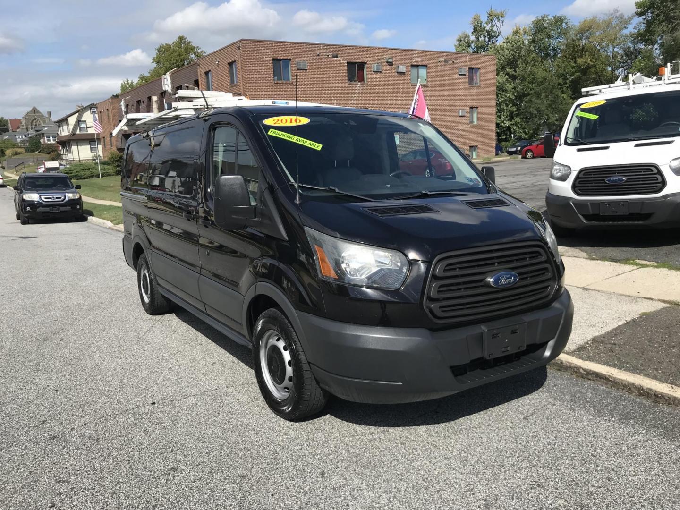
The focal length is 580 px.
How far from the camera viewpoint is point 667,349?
4.66 meters

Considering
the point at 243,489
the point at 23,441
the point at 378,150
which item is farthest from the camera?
the point at 378,150

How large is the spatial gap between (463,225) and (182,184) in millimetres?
2818

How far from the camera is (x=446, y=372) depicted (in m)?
3.30

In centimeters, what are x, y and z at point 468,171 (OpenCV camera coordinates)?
(104, -68, 470)

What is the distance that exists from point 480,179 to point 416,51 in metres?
39.4

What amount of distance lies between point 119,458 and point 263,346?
3.64 ft

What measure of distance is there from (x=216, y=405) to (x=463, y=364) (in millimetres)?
1875

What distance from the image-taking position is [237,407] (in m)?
4.19

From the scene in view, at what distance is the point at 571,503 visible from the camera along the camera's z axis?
9.55 feet

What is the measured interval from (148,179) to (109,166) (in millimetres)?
49711

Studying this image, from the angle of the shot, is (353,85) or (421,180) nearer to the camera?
(421,180)

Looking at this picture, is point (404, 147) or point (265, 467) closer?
point (265, 467)

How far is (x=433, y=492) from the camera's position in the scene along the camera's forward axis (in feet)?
10.0

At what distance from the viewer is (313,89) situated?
3722cm

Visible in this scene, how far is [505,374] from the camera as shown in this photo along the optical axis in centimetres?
356

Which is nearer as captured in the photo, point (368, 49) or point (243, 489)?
point (243, 489)

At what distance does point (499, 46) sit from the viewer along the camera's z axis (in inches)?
2682

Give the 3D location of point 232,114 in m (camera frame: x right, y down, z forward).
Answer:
(-0.82, -1.08, 4.46)

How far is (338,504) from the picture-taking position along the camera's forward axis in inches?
117

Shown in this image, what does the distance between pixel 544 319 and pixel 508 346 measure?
0.34m

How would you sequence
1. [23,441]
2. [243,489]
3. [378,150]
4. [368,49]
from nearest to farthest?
1. [243,489]
2. [23,441]
3. [378,150]
4. [368,49]

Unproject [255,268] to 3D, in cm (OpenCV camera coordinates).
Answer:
(-58, 9, 398)
